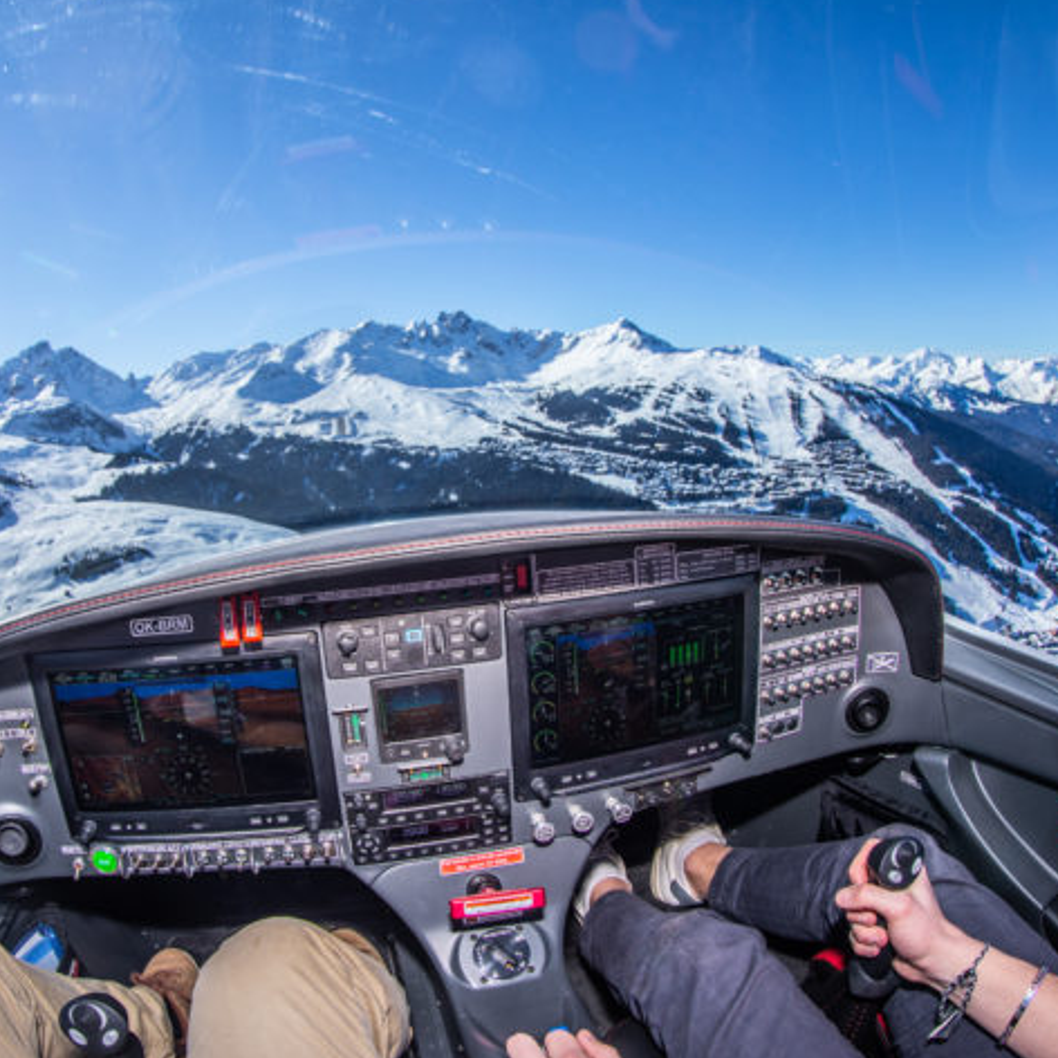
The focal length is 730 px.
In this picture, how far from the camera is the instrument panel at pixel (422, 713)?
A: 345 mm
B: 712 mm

B

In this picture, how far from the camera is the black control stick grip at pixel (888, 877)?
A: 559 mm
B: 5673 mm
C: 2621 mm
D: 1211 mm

A

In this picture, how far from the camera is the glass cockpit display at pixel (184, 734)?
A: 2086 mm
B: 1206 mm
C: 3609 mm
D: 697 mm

D

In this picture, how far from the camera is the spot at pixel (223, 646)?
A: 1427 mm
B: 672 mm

B

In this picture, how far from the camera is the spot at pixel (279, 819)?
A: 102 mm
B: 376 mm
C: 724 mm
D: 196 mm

C

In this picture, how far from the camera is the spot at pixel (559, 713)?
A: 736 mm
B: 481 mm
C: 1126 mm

A

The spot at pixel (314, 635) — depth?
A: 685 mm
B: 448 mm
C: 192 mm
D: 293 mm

A

